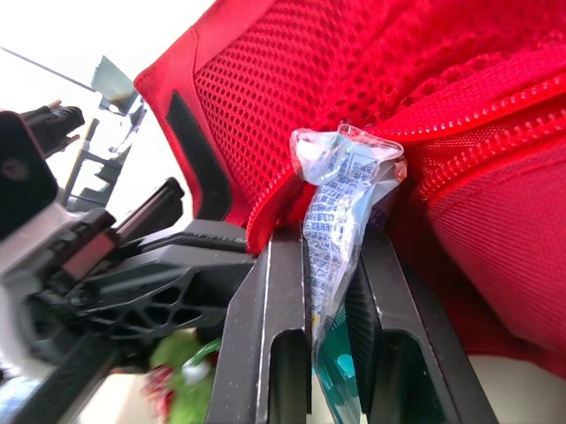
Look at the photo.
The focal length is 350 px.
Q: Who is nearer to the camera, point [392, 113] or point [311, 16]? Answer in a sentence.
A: Depth-wise, of point [392, 113] and point [311, 16], the nearer is point [392, 113].
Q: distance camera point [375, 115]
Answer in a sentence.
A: Along the camera's viewing axis, point [375, 115] is 0.095 metres out.
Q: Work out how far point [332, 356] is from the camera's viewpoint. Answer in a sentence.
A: The picture puts point [332, 356] at a depth of 0.077 metres.
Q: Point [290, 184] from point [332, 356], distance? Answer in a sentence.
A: Between point [290, 184] and point [332, 356], the distance is 0.040 metres.
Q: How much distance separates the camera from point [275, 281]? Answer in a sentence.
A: From the viewpoint of this photo, point [275, 281] is 0.064 metres away.
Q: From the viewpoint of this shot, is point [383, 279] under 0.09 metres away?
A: yes
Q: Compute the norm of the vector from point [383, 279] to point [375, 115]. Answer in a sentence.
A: Measured point to point, point [383, 279] and point [375, 115] are 0.051 metres apart.
